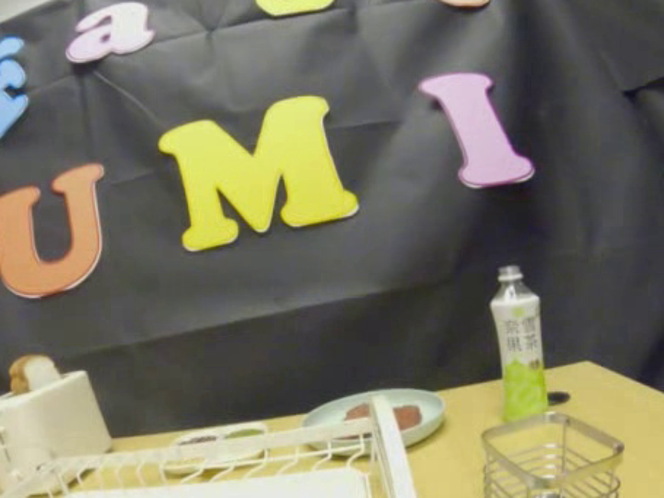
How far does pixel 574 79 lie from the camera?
91.7 cm

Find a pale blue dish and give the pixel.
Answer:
[432, 411]

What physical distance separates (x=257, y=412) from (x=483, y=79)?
93.1 centimetres

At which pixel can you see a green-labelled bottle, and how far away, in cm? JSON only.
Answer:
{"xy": [518, 343], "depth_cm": 53.4}

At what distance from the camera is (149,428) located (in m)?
0.825

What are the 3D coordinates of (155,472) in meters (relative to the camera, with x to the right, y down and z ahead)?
(-0.230, 0.328, 0.516)

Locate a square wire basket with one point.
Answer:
[553, 492]

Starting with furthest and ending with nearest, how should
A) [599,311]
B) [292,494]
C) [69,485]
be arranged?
[599,311], [69,485], [292,494]

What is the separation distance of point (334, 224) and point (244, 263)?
0.625ft

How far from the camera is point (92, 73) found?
0.953 m

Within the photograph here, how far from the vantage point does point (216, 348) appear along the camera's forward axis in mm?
852

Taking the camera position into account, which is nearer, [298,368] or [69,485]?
[69,485]

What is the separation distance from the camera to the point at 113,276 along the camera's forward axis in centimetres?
87.7

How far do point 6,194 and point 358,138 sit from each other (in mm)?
785

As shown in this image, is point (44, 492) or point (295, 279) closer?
point (44, 492)

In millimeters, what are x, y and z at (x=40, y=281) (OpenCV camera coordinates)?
(-615, 45, 867)

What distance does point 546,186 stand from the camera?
2.916 ft

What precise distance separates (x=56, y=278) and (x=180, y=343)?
32.4cm

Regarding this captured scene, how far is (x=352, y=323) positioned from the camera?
855 millimetres

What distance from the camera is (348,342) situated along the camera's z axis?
0.850 m

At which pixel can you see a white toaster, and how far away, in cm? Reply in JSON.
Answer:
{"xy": [41, 421], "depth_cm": 50.4}
